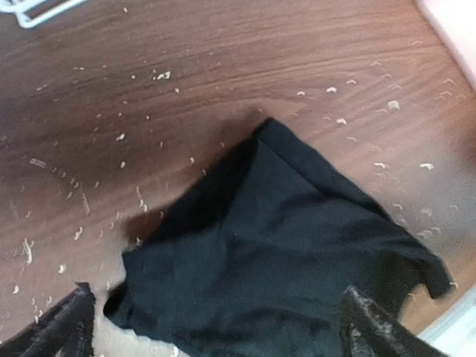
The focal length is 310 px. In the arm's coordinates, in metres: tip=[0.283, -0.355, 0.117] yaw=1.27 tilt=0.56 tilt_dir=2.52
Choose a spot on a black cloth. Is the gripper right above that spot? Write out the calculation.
Black cloth: pixel (243, 274)
Where the gripper would land: (190, 248)
Offset right in the image ≈ 0.036 m
Offset up in the image ≈ -0.022 m
Image right, in the arm's axes = (cos(yaw), sin(yaw)) = (cos(1.27), sin(1.27)) = (0.296, 0.955)
Image up, in the arm's axes = (-sin(yaw), cos(yaw)) = (-0.955, 0.296)
Move = offset right × image right + offset up × image up = 0.036 × (0.296, 0.955) + (-0.022) × (-0.955, 0.296) = (0.032, 0.028) m
Goal = tip + move = (0.283, -0.355) + (0.032, 0.028) = (0.315, -0.327) m
Length of the move = √(0.032² + 0.028²) = 0.043 m
Lined up (within 0.02 m)? 0.043 ≥ 0.02, so no
